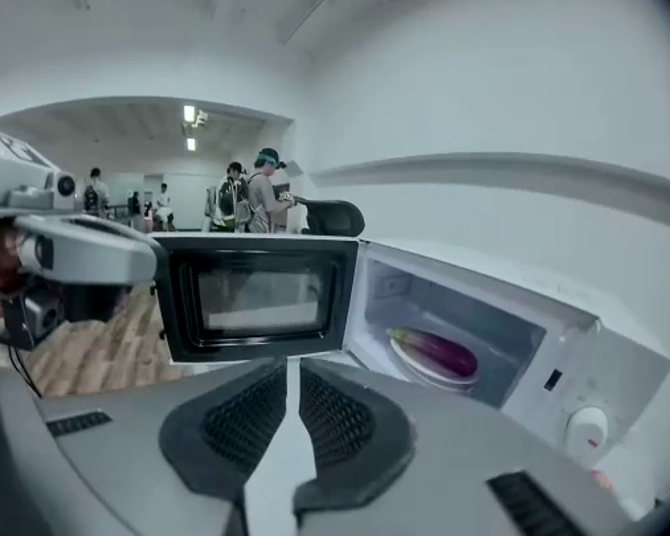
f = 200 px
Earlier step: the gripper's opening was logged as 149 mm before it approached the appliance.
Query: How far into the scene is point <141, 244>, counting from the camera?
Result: 8.6 cm
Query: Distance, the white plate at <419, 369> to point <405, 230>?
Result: 134.2 cm
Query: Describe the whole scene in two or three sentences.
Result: A gripper with dark textured pads is in front of a white microwave whose door is open, with a purple eggplant on a white dish inside. Several people stand in the background of a white-walled room with a wood-look floor. Part of another device with a camera lens shows at the left edge.
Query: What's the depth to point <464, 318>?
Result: 47.0 cm
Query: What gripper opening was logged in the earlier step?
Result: 149 mm
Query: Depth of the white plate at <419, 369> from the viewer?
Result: 32.4 cm
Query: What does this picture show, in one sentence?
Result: A gripper's view of an open microwave with an eggplant inside, in a bright room with people in the background.
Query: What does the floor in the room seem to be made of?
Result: It seems to be made of wood or wood-look planks.
